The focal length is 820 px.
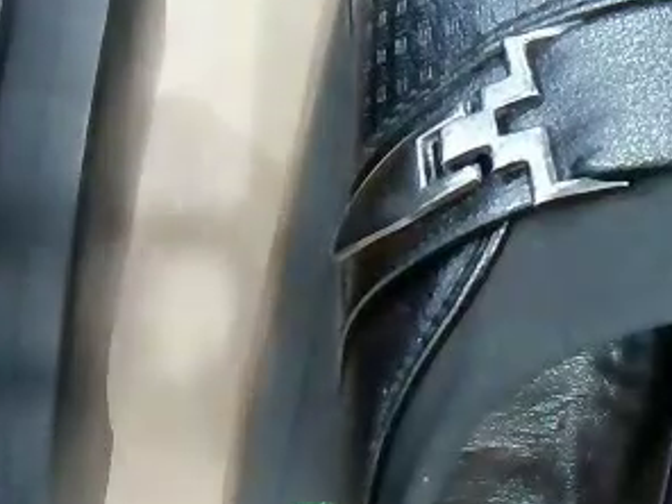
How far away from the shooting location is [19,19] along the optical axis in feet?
0.543

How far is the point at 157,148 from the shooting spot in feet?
0.863

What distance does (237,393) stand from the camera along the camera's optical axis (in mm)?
256

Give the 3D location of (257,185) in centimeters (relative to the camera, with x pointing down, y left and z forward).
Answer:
(-2.2, 2.5, 26.3)

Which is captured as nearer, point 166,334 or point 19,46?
point 19,46

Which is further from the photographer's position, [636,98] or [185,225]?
[185,225]

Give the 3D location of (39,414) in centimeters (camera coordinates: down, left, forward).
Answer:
(3.7, 6.9, 17.9)

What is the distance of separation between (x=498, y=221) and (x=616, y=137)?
1.5 centimetres

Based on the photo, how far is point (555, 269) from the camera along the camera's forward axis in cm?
8.0

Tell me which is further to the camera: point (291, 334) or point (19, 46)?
point (291, 334)

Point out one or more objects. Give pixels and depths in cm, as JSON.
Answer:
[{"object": "shoe", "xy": [618, 210], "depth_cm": 7.9}]

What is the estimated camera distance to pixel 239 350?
258 millimetres

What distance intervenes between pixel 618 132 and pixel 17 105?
133 mm

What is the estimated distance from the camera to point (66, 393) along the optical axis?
0.186 meters

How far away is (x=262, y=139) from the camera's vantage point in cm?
26.5

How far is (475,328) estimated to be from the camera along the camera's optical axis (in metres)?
0.083

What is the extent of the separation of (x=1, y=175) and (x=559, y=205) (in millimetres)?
131

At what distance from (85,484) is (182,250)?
80mm
